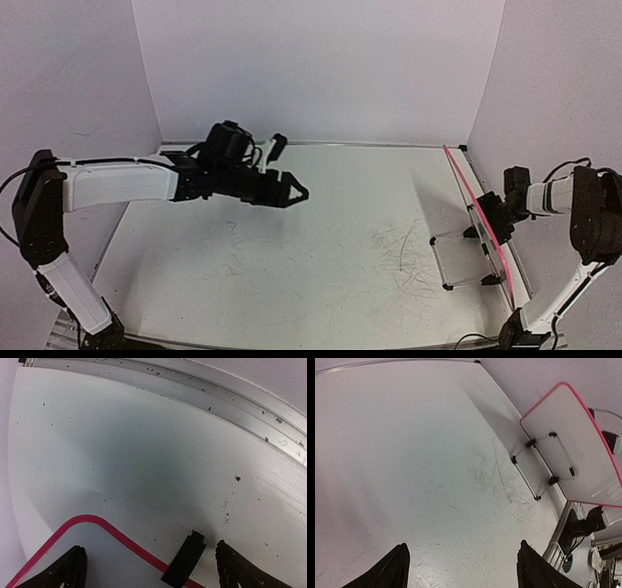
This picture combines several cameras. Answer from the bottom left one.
how far the black clip at (184, 559) from gripper fingers

2.7 cm

